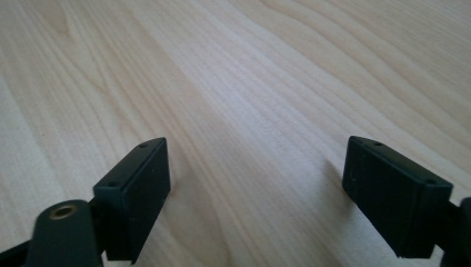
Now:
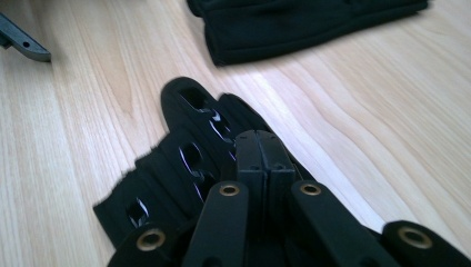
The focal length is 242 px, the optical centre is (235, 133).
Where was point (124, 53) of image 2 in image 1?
out of view
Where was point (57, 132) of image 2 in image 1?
out of view
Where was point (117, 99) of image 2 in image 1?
[50, 23]
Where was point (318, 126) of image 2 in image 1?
[264, 14]
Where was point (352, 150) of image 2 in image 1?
[301, 29]
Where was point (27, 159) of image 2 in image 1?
out of view
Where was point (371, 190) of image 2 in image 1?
[324, 59]
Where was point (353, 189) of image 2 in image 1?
[306, 60]
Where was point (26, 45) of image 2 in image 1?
out of view
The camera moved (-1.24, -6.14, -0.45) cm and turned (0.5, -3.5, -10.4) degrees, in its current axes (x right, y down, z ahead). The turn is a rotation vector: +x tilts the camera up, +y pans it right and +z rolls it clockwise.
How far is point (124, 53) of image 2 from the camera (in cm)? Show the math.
In image 1: out of view, so can't triangulate
Depth by eye ~ 17.3 cm
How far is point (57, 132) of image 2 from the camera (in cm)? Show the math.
In image 1: out of view, so can't triangulate
Depth by eye ~ 14.5 cm
